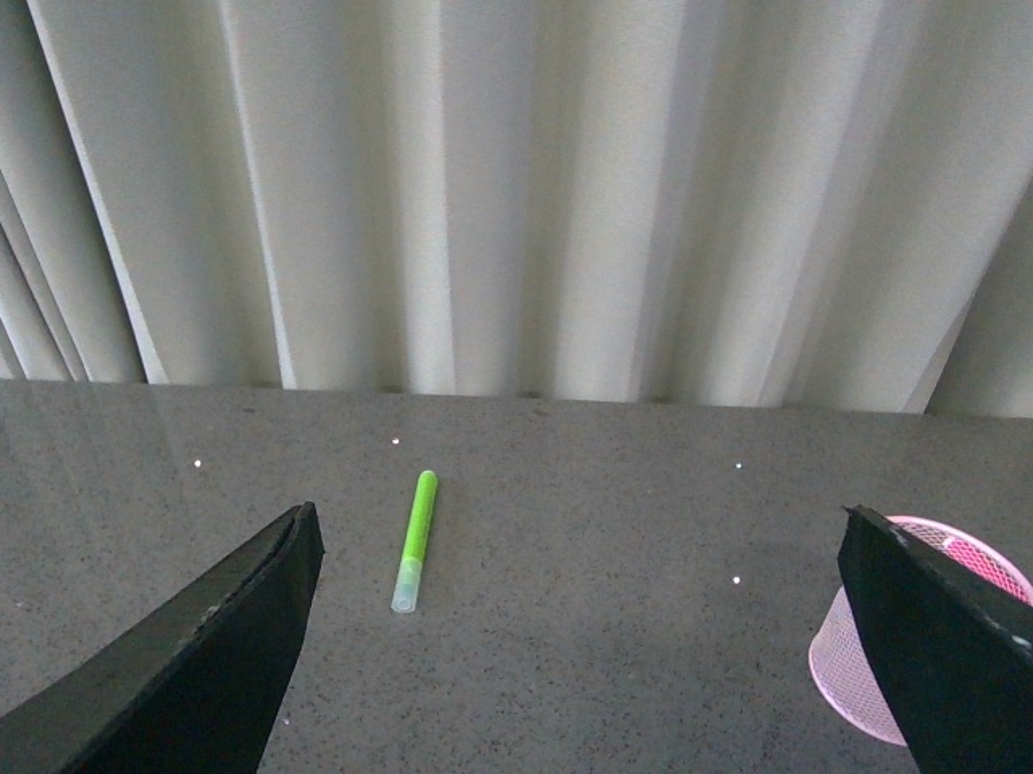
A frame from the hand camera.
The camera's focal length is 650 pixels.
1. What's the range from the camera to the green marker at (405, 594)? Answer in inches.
16.7
